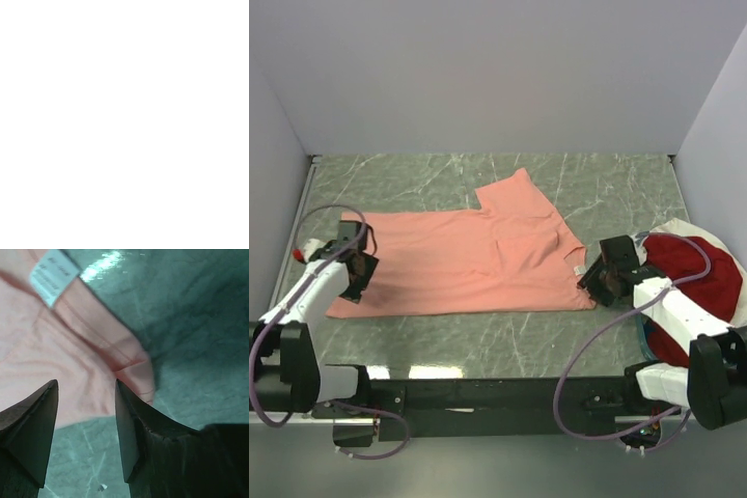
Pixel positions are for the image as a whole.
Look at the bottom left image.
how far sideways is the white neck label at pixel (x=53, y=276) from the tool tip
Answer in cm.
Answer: left by 2.3 centimetres
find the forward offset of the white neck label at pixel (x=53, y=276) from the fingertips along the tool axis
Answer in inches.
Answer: roughly 2.4 inches
